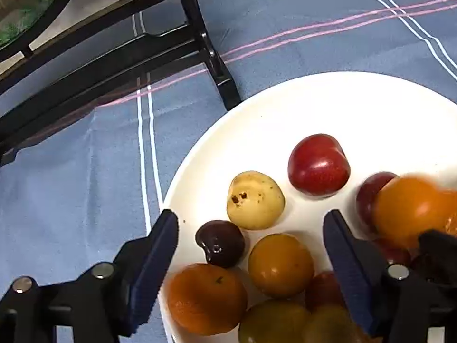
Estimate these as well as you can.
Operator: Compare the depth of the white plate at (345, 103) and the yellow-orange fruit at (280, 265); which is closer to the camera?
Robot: The yellow-orange fruit.
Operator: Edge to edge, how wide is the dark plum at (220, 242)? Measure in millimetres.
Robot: 27 millimetres.
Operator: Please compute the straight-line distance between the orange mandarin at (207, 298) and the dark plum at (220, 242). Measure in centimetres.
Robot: 4.1 centimetres.
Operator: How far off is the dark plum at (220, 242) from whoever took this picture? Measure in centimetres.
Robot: 16.9 centimetres.
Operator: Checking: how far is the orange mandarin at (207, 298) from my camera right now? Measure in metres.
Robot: 0.134 metres.
